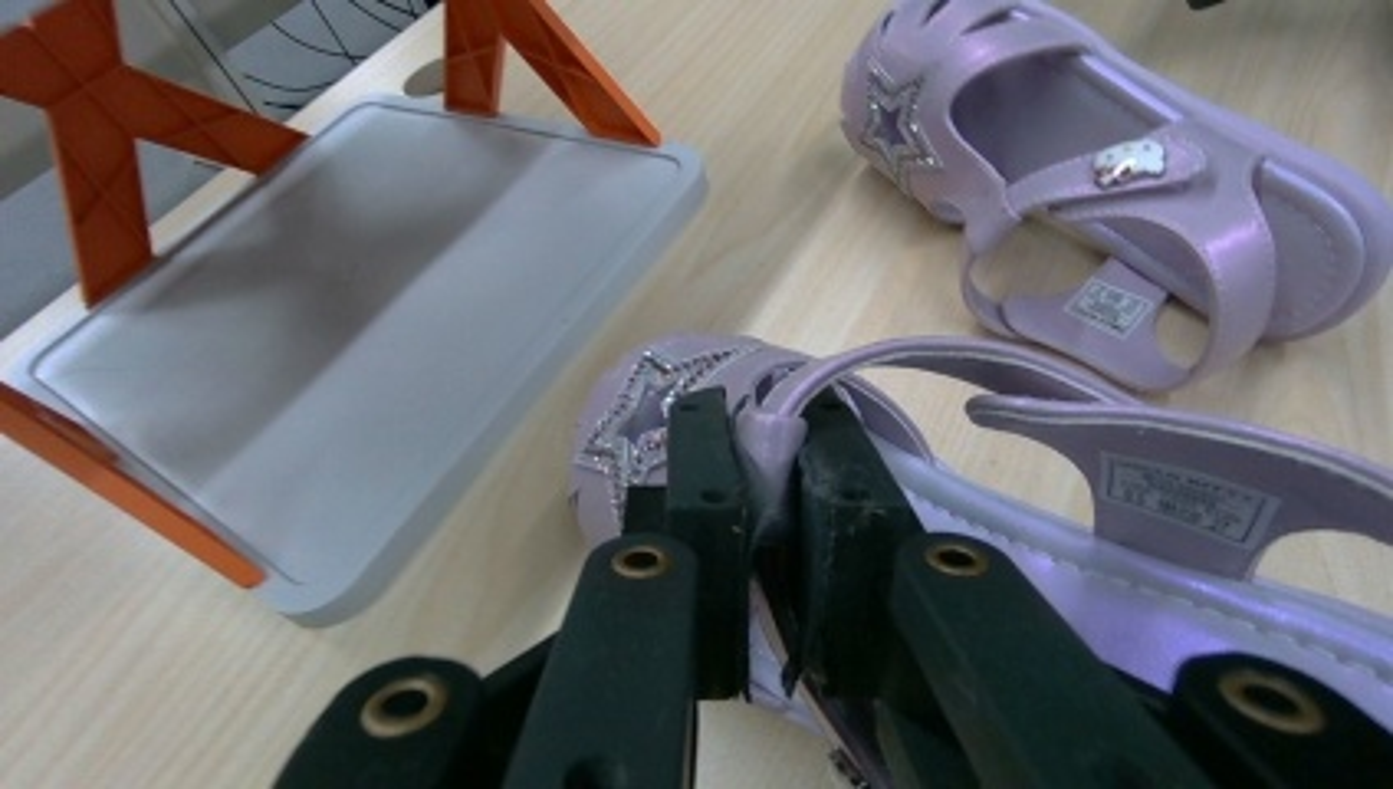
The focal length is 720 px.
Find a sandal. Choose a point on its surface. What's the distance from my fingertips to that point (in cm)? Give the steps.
Where the fingertips would meet: pixel (757, 442), depth ~ 11.4 cm
Sandal: pixel (1006, 119), depth ~ 22.8 cm
Forward = object depth - fingertip depth = 22.8 - 11.4 = 11.4 cm
Right of the fingertips ~ 9.0 cm
Down from the fingertips ~ -9.6 cm
Straight-line distance = sqrt(forward**2 + right**2 + down**2) = sqrt(11.4**2 + 9.0**2 + (-9.6)**2) = 17.4 cm
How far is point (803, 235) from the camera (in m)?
0.283
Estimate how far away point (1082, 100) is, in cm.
21.1
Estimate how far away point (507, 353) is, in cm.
26.7
